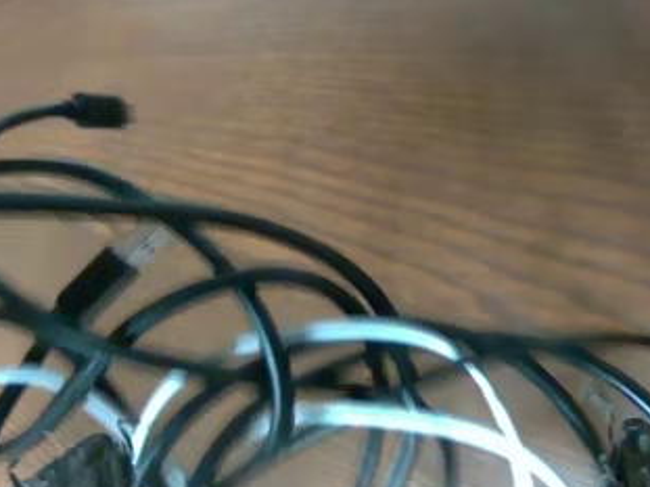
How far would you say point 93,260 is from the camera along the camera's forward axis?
0.501 m

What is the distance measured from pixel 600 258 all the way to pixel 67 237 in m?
0.412

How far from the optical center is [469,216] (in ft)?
1.082

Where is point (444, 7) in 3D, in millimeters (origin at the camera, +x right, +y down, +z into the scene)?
(65, -128, 366)

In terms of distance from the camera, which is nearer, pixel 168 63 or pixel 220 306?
pixel 220 306

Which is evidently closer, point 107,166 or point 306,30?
point 306,30

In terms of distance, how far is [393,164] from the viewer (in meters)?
0.364

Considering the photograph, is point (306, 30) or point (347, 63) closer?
point (347, 63)

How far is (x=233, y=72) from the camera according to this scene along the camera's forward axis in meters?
0.463

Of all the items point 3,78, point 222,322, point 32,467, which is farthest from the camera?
point 3,78

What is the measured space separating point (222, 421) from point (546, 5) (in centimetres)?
28.6

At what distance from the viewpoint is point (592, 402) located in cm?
27.6

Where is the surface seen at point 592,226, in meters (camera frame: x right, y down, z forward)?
(0.117, -0.007, 0.292)

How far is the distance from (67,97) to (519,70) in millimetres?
412

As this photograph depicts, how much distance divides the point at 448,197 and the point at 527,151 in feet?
0.148

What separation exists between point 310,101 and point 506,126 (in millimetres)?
132

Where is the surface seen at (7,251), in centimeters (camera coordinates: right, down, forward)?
(-27.5, 0.7, 59.7)

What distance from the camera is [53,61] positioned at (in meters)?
0.622

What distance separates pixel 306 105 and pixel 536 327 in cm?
19.8

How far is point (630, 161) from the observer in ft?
0.944

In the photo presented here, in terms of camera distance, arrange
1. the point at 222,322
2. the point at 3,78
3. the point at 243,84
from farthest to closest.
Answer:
the point at 3,78 > the point at 243,84 > the point at 222,322

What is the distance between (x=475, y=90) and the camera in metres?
0.343

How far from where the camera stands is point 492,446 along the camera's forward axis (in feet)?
0.975
